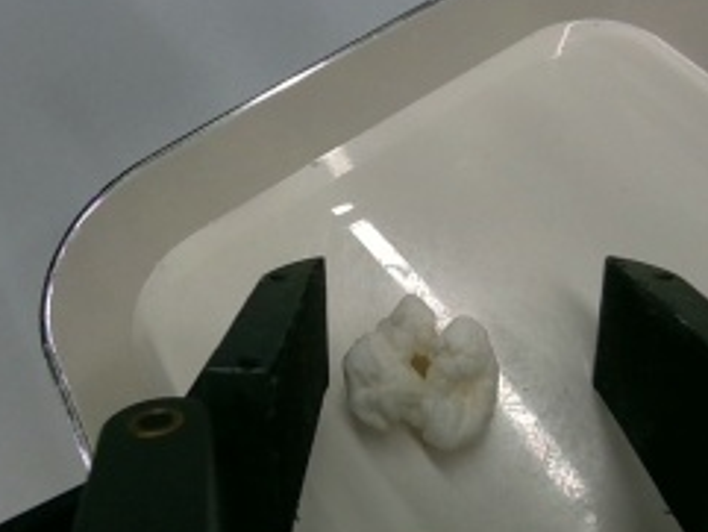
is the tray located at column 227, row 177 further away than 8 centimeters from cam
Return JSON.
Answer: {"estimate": true}
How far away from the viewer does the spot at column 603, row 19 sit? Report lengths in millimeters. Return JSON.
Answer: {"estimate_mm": 147}
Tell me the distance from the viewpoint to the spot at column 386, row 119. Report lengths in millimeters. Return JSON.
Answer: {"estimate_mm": 145}
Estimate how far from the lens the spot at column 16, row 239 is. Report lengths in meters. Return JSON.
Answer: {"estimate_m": 0.149}
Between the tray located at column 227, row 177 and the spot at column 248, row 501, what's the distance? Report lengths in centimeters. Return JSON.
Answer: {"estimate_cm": 8.1}
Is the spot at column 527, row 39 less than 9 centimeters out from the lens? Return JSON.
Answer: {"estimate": false}
